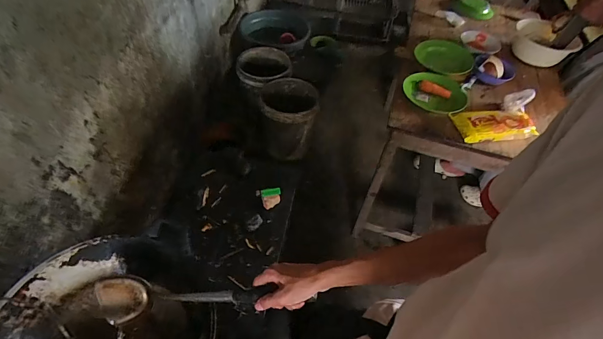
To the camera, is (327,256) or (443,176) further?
(443,176)

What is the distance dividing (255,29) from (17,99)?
1.809 m

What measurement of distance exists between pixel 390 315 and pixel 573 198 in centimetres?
32.6

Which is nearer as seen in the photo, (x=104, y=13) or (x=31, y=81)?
(x=31, y=81)

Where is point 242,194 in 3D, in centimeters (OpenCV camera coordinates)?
(-20.3, 8.6, 116.3)

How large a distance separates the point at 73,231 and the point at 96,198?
12.7 cm

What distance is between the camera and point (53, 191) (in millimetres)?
934

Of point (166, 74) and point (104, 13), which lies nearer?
point (104, 13)

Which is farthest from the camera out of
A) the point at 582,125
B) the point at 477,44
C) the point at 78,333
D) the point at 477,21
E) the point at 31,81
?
the point at 477,21

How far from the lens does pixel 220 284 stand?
98.1cm

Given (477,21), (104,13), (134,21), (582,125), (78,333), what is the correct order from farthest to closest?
(477,21) > (134,21) > (104,13) > (78,333) > (582,125)

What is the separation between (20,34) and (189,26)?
0.951 meters

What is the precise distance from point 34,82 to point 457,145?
115.8 centimetres

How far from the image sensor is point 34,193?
865 mm

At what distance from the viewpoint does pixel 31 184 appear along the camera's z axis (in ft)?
2.804

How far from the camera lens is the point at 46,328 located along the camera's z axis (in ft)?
2.262

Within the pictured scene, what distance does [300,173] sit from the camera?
169.5 centimetres

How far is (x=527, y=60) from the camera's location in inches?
49.72

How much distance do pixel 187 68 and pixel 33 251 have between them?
3.590ft

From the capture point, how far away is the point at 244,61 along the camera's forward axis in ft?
6.726

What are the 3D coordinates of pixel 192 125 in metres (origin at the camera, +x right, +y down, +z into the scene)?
(-0.558, -0.228, 1.730)

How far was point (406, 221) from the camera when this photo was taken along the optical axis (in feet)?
5.790

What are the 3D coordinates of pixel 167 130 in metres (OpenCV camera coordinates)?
(-0.634, -0.185, 1.588)
